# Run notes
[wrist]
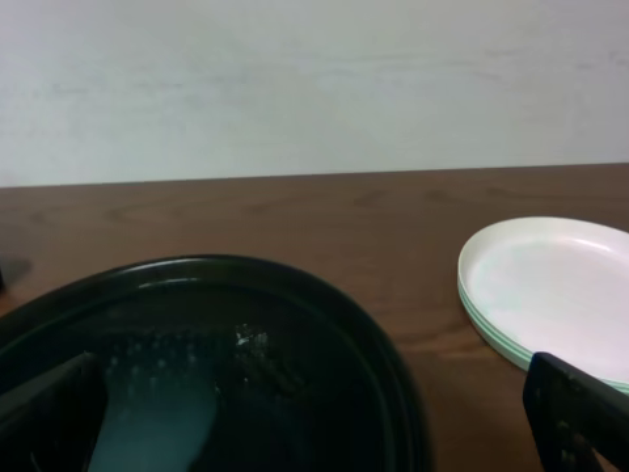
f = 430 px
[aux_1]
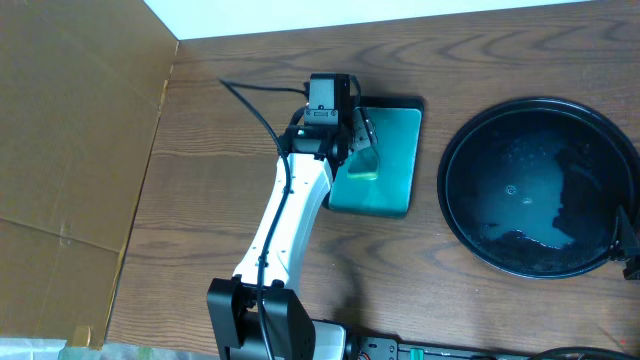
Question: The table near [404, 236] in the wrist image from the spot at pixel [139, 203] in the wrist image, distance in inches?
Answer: My estimate is 14.2 in.

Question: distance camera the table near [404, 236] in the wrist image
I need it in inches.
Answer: About 17.9 in from the camera.

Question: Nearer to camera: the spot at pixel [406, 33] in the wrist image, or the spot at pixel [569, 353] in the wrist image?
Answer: The spot at pixel [569, 353] in the wrist image is nearer.

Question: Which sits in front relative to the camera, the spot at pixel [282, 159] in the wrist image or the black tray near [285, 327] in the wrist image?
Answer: The black tray near [285, 327] in the wrist image sits closer.

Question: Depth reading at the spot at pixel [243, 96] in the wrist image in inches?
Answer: Depth: 22.2 in.

